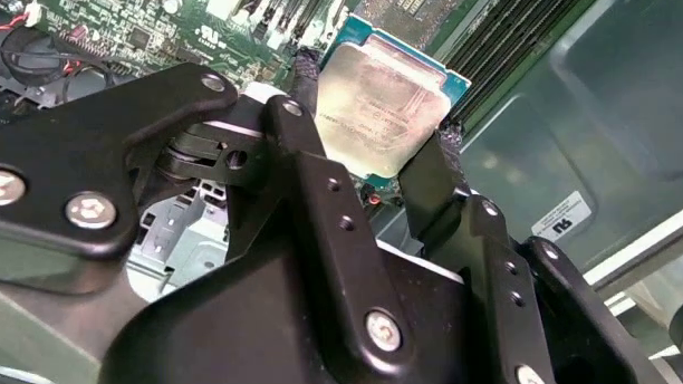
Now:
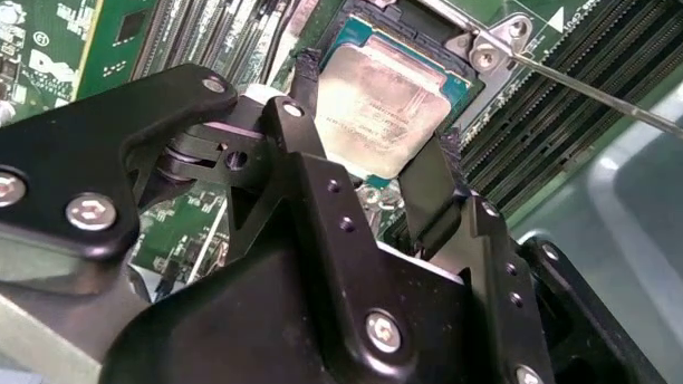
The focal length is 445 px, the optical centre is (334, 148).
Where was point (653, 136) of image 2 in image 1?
[588, 25]
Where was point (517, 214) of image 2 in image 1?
[504, 86]
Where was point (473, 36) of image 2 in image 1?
out of view
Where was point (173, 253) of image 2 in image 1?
hidden
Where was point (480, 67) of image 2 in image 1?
out of view
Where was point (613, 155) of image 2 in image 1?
[565, 40]
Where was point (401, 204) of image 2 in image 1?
hidden
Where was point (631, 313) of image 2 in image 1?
[569, 117]
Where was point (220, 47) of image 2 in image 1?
out of view
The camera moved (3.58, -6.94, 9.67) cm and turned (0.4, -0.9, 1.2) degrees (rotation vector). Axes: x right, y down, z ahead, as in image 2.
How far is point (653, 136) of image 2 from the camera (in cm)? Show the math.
In image 1: (588, 25)
Lens distortion: small
Corrected for the turn = (588, 25) rotated by (-0.4, 0.9, -1.2) degrees = (594, 22)
Parallax in y = 22 - 136 = -114 px
Pixels from centre = 22 - 148 = -126 px
Depth = (focal length · move down - pixels from centre · move ahead) / parallax = (445 · (-6.94) - (-126) · 9.67) / (-114) = (-3088.3 - (-1218.42)) / (-114) = -1869.88 / (-114) = 16.4 cm
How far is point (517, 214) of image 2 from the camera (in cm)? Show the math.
In image 1: (504, 86)
Lens distortion: small
Corrected for the turn = (504, 86) rotated by (-0.4, 0.9, -1.2) degrees = (511, 85)
Parallax in y = 85 - 214 = -129 px
Pixels from centre = 85 - 148 = -63 px
Depth = (focal length · move down - pixels from centre · move ahead) / parallax = (445 · (-6.94) - (-63) · 9.67) / (-129) = (-3088.3 - (-609.21)) / (-129) = -2479.09 / (-129) = 19.2 cm
